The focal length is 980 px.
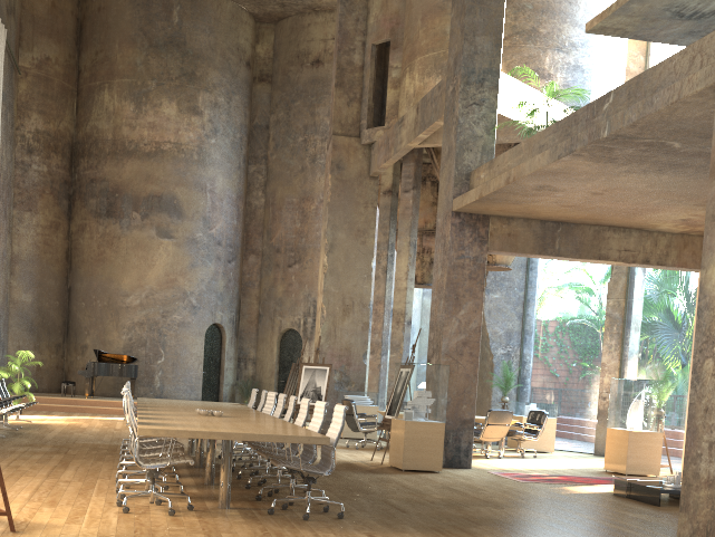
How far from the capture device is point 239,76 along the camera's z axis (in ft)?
96.1

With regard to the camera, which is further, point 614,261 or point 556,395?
point 556,395

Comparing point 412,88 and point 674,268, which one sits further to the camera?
point 412,88

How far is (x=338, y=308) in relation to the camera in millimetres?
21712

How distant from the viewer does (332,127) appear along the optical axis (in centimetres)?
2215

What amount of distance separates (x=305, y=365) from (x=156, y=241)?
898 cm

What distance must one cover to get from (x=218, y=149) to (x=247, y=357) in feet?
20.0

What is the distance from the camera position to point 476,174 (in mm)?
14942

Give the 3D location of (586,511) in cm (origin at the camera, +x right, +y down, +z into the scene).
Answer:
(246, 258, 1033)

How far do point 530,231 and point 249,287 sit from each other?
1561 cm

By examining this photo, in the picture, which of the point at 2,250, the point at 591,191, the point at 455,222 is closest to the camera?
the point at 591,191

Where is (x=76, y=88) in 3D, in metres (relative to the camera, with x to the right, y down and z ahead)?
(-8.04, -5.05, 29.08)

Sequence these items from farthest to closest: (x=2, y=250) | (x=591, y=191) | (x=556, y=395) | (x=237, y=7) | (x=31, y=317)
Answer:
(x=556, y=395), (x=237, y=7), (x=31, y=317), (x=2, y=250), (x=591, y=191)

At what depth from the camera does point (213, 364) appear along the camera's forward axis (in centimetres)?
2830

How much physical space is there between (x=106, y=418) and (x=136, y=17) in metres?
11.5

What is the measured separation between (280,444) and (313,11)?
2048 centimetres

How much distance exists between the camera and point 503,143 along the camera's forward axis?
19.1 meters

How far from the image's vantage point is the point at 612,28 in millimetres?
14092

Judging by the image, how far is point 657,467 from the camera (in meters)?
15.5

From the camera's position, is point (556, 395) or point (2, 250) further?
point (556, 395)

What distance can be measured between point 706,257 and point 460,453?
702 centimetres

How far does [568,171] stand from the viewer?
12.0 meters

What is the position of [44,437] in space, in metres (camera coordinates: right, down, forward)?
(-5.14, 2.71, 15.69)
